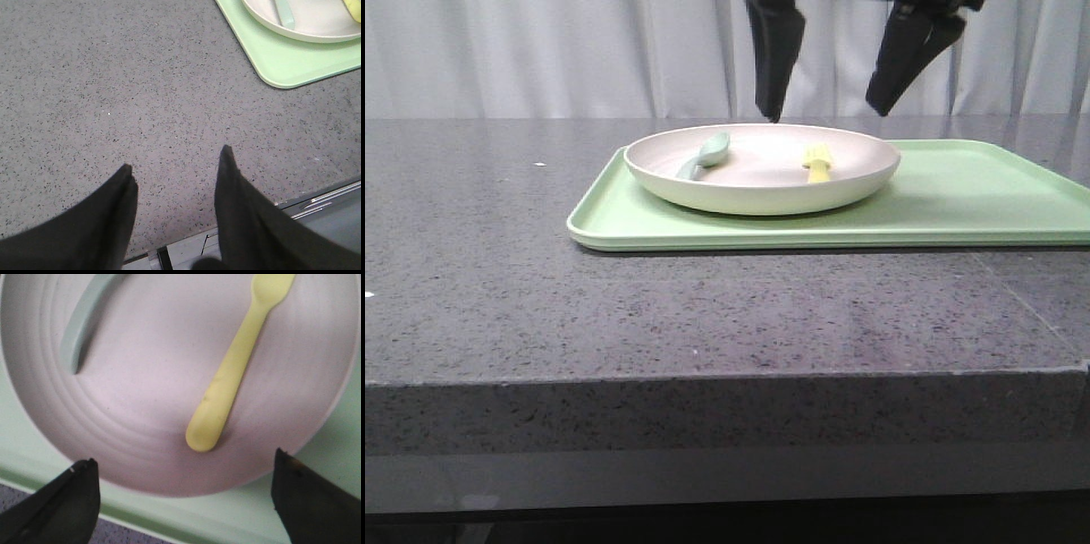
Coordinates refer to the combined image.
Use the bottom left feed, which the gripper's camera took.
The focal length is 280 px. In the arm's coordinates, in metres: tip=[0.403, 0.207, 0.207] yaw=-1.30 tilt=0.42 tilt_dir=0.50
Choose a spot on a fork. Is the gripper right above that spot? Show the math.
Fork: at (237, 367)
Where the gripper would land: (195, 454)
Gap right in the image ~ 0.031 m
Gap up in the image ~ 0.058 m
Image right, in the arm's axes = (cos(yaw), sin(yaw)) = (cos(-1.30), sin(-1.30)) = (0.267, -0.964)
Image up, in the arm's axes = (-sin(yaw), cos(yaw)) = (0.964, 0.267)
Move = gap right * image right + gap up * image up = 0.031 * (0.267, -0.964) + 0.058 * (0.964, 0.267) = (0.064, -0.014) m
Target = tip + move = (0.403, 0.207) + (0.064, -0.014) = (0.467, 0.193) m
Distance to move = sqrt(0.064**2 + (-0.014)**2) = 0.066 m
Lined up (within 0.02 m)? 0.066 >= 0.02, so no
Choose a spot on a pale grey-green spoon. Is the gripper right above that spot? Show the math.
Pale grey-green spoon: at (84, 322)
Where the gripper would land: (195, 454)
Gap right in the image ~ -0.076 m
Gap up in the image ~ 0.094 m
Image right, in the arm's axes = (cos(yaw), sin(yaw)) = (cos(-1.30), sin(-1.30)) = (0.267, -0.964)
Image up, in the arm's axes = (-sin(yaw), cos(yaw)) = (0.964, 0.267)
Move = gap right * image right + gap up * image up = -0.076 * (0.267, -0.964) + 0.094 * (0.964, 0.267) = (0.070, 0.098) m
Target = tip + move = (0.403, 0.207) + (0.070, 0.098) = (0.473, 0.305) m
Distance to move = sqrt(0.070**2 + 0.098**2) = 0.120 m
Lined up (within 0.02 m)? 0.120 >= 0.02, so no
